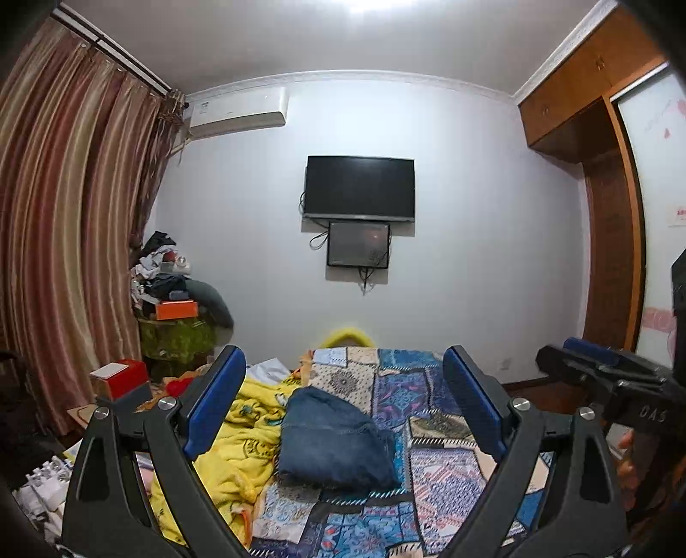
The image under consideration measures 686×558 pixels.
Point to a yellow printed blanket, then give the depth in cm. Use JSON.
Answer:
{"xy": [240, 442], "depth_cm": 50.8}

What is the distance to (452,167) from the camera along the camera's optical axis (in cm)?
168.6

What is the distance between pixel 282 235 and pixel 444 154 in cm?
131.4

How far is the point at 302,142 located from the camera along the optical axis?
68.35 inches

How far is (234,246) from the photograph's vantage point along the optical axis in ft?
5.860

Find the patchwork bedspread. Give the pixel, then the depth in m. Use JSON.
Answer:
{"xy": [433, 481], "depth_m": 0.400}

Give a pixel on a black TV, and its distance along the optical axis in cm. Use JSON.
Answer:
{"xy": [359, 188], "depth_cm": 165.8}

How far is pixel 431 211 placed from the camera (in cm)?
171.0

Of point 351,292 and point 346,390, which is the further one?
point 351,292

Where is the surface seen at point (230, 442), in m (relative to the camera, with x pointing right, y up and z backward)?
(-0.276, -0.401, -0.502)

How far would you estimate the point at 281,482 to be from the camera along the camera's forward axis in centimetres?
43.5

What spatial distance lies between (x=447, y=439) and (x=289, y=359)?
57.00 inches

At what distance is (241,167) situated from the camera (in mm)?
1769

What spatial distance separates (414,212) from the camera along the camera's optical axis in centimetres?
171.5

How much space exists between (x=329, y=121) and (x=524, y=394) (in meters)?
2.643

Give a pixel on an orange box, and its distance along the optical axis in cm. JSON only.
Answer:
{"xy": [176, 309], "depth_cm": 133.2}

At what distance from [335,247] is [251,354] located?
99.8cm

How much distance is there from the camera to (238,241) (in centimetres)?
178.4

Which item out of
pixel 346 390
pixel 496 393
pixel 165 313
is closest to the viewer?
pixel 496 393

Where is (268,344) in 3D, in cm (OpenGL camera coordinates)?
(-54.7, -49.0, -180.5)

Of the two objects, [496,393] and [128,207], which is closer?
[496,393]

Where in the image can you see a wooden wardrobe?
(609, 215)
